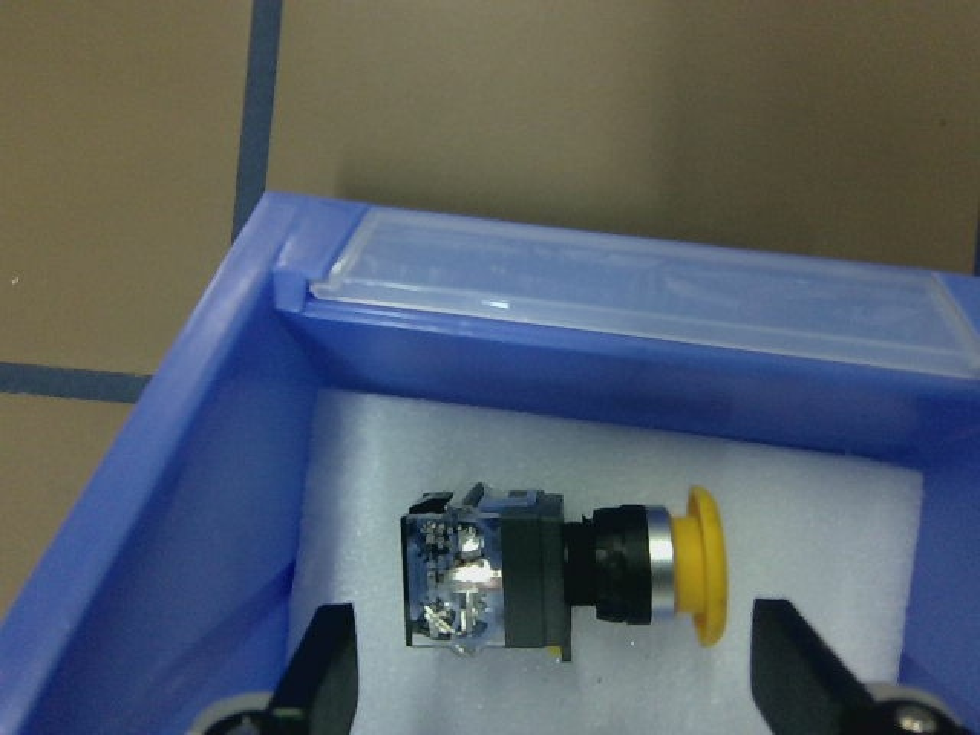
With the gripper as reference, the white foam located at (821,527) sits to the right.
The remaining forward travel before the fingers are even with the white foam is 42 millimeters.
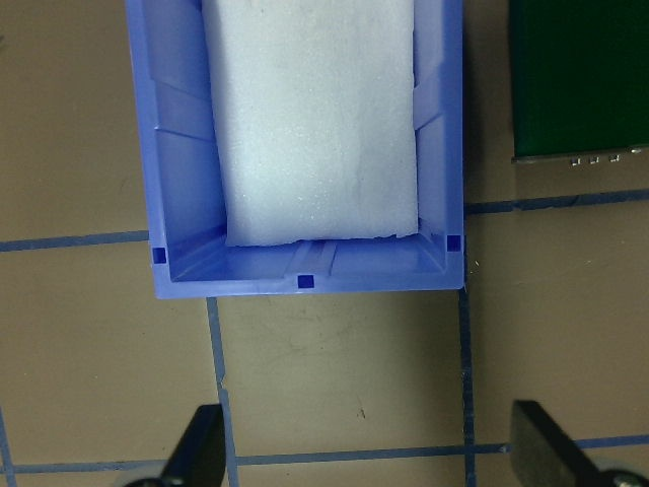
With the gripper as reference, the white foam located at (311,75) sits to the left.
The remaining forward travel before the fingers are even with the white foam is 245 millimeters.
